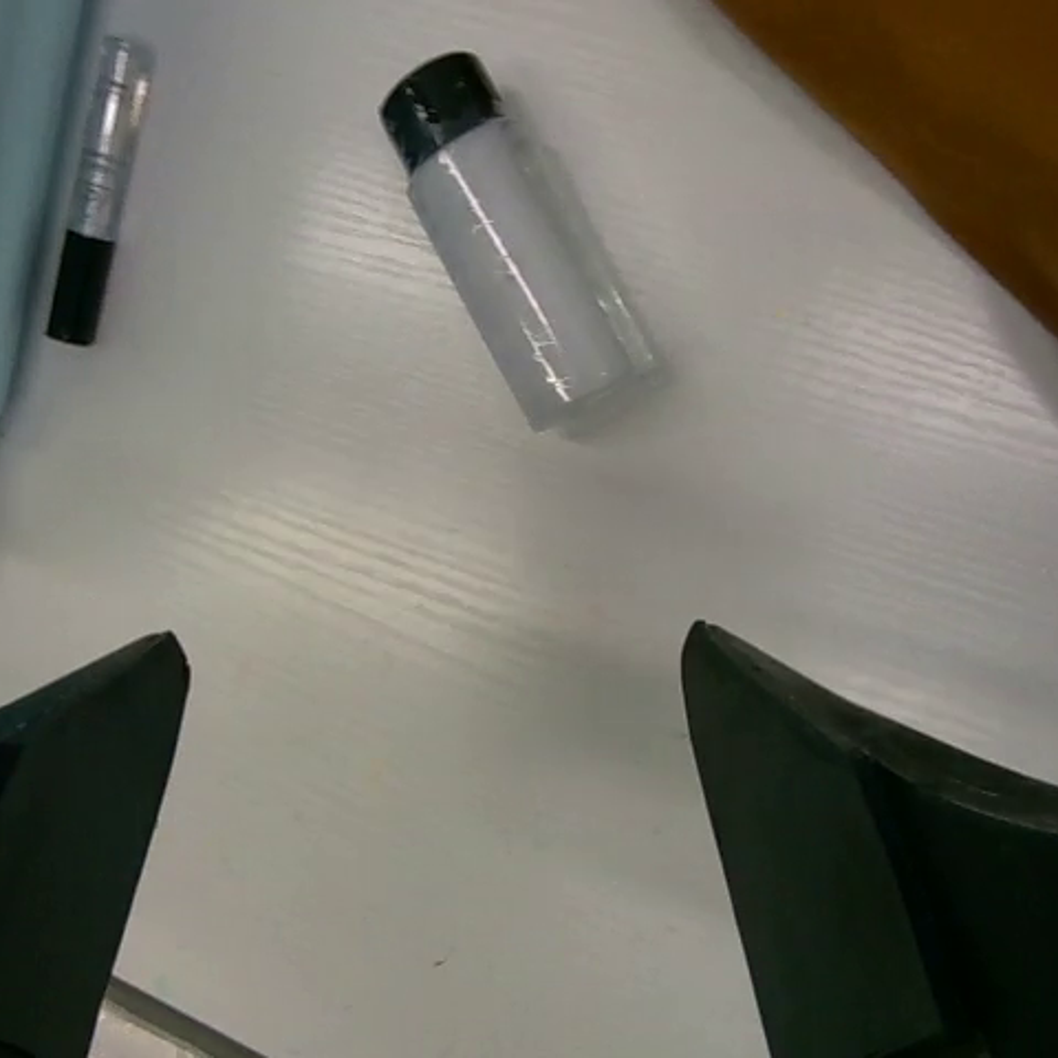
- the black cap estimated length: 1.1 inches
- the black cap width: 0.7 inches
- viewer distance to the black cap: 8.2 inches
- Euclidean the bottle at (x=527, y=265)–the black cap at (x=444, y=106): 1.7 inches
